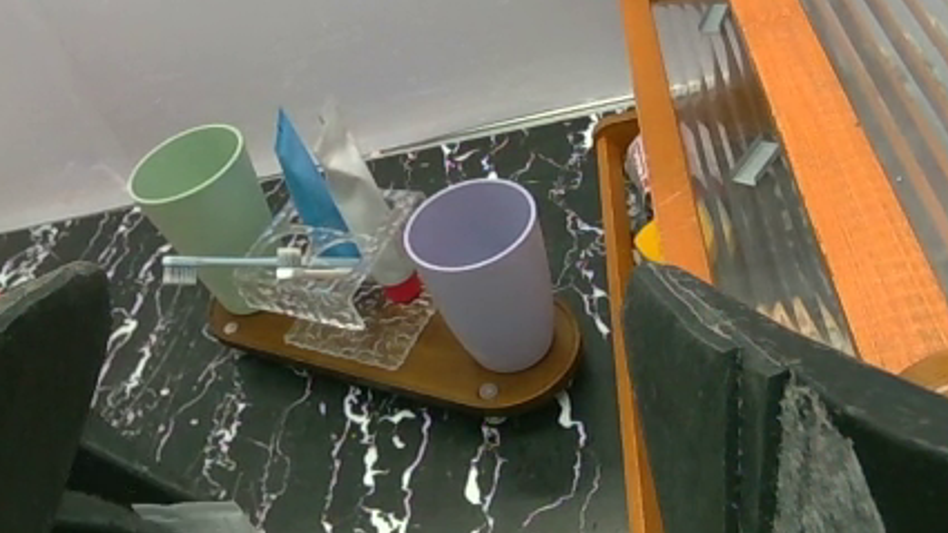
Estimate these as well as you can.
If you packed items into a bag while scanning the picture left to right, would the green cup near (199,192) go in after the lilac cup near (471,239)?
[a] yes
[b] no
-> b
Tracing a straight line with your finger from the lilac cup near (471,239) toward the green cup near (199,192), do you move left or right?
[a] right
[b] left
-> b
